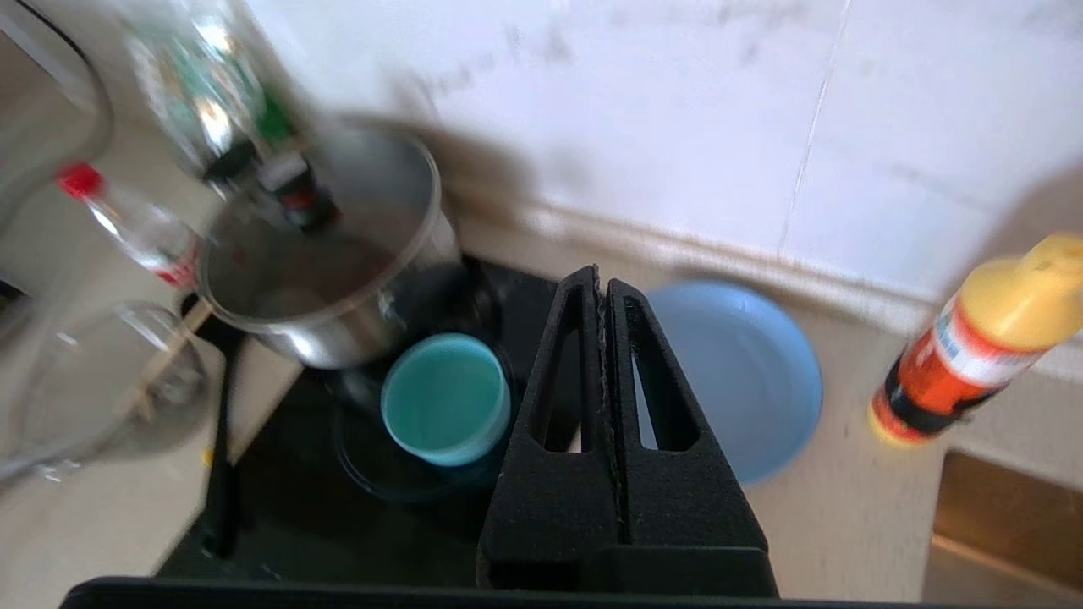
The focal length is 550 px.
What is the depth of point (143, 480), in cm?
57.4
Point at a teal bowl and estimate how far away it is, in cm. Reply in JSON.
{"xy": [446, 398], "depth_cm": 53.7}
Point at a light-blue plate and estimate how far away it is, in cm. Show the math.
Location: (737, 380)
Edges: (708, 282), (795, 456)
Size in the image = sqrt((795 - 708)^2 + (456 - 282)^2) = 195 px
Real size: about 17.4 cm
Depth = focal length * real size / size in the image = 550 * 17.4 / 195 = 49.1 cm
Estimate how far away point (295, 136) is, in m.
0.693
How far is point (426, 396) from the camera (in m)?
0.536
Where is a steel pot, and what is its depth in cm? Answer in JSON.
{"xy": [331, 254], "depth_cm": 53.8}
